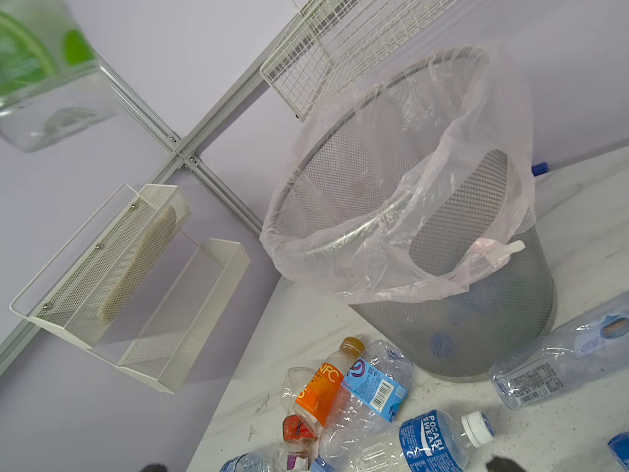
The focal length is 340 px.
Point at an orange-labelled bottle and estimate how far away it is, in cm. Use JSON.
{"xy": [312, 404], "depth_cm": 48.0}
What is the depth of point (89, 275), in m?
0.675
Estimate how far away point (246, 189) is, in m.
0.901
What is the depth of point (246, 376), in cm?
79.0
